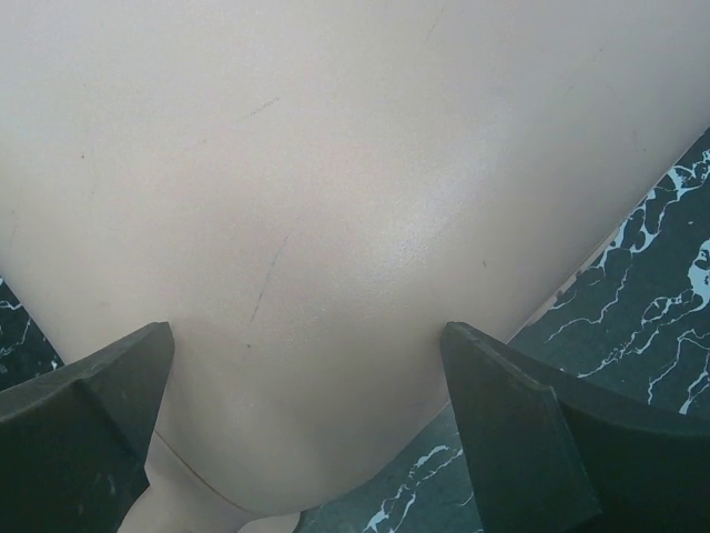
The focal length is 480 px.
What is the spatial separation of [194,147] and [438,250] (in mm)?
87

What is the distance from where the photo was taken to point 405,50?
0.522 feet

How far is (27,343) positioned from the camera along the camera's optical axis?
39.0cm

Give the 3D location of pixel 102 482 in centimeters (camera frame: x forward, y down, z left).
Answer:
(9.6, 4.5, 5.3)

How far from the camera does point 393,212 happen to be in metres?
0.153

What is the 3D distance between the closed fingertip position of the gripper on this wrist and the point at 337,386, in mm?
20

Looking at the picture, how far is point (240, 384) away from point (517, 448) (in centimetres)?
8.4

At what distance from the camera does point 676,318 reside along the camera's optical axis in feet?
1.185

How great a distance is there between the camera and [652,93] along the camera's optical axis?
0.172 m

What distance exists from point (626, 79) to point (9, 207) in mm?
219

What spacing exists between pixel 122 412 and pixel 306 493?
0.247 feet

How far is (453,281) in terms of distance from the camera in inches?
6.08

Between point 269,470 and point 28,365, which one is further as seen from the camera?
point 28,365

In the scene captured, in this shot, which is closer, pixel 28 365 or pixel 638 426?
pixel 638 426

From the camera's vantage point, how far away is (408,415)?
6.33 inches

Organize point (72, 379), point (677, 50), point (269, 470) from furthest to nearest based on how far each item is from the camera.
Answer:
point (677, 50) > point (269, 470) > point (72, 379)

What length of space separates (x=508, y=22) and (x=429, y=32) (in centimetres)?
2.6

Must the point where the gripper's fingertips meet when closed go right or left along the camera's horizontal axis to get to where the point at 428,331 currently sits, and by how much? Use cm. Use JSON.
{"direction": "right", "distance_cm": 3.8}

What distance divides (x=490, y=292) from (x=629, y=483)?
0.096 metres

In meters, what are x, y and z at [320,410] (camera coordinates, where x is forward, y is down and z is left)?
(0.150, 0.045, 0.011)

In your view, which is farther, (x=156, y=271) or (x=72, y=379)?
(x=156, y=271)

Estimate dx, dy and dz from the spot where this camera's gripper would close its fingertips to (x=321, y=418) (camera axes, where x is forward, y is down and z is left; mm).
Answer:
(3, 27, -4)

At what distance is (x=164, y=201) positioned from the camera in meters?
0.156

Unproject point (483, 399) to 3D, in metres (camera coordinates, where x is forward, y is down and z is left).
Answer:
(0.117, 0.032, -0.030)

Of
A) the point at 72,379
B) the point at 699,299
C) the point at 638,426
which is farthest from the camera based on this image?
the point at 699,299

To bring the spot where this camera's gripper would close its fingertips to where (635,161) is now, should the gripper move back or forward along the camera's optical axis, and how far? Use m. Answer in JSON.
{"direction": "forward", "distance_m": 0.026}

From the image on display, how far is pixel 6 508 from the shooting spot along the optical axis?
6.5 centimetres
